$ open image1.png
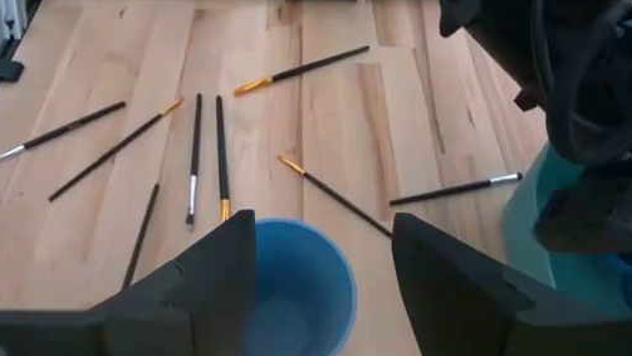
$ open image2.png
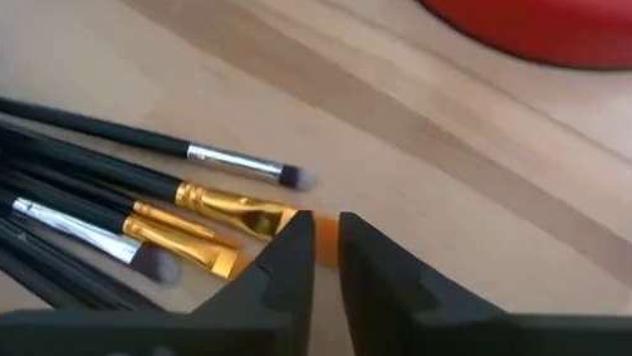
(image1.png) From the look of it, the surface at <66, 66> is 44 centimeters from the camera.
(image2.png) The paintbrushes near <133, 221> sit 12 centimeters from the camera.
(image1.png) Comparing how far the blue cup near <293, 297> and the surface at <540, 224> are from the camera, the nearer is the surface at <540, 224>.
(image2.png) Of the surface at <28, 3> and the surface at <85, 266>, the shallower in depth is the surface at <85, 266>.
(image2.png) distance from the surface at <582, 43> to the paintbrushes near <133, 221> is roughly 16 centimeters
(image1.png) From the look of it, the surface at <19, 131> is 39 centimeters from the camera.
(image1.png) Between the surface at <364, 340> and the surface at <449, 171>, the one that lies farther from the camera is the surface at <449, 171>.
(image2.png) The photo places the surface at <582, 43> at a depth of 14 centimeters.
